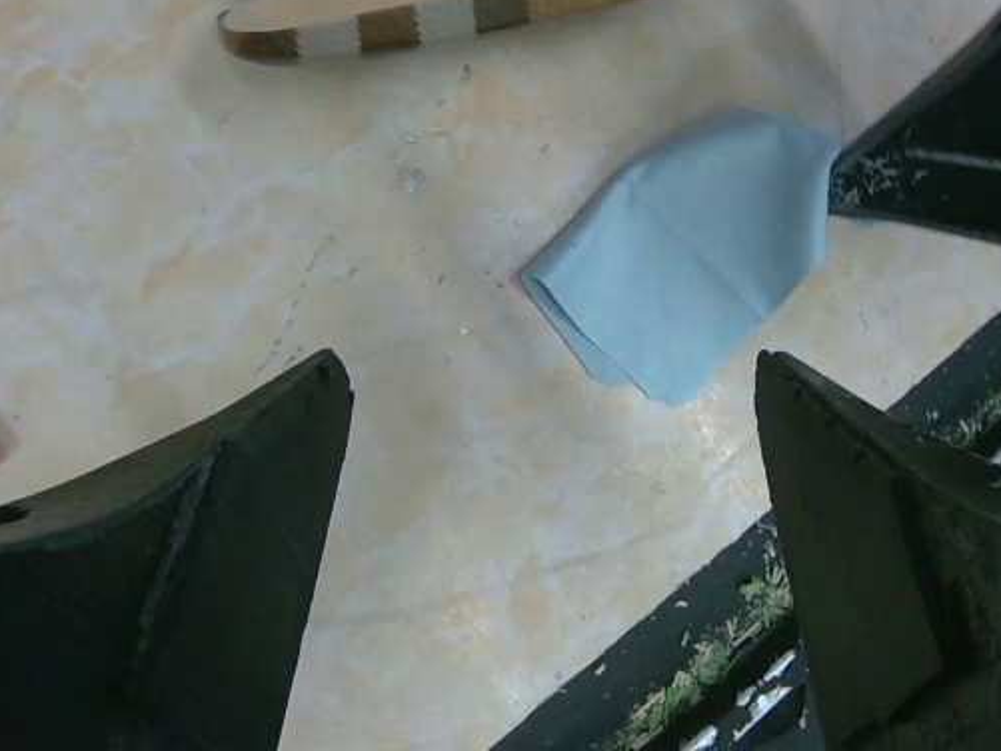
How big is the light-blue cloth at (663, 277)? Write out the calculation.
Actual span ~ 11.5 cm
Endpoints: (582, 362), (809, 128)
Span in pixels = sqrt((809 - 582)**2 + (362 - 128)**2) = 326 px
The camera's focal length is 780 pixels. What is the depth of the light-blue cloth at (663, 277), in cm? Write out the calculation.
Distance = focal length * actual span / span in pixels = 780 * 11.5 / 326 = 27.5 cm
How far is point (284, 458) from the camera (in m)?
0.116
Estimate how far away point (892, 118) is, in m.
0.235
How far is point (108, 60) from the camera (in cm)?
24.1
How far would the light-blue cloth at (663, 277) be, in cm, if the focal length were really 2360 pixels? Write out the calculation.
Distance = focal length * actual span / span in pixels = 2360 * 11.5 / 326 = 83.3 cm
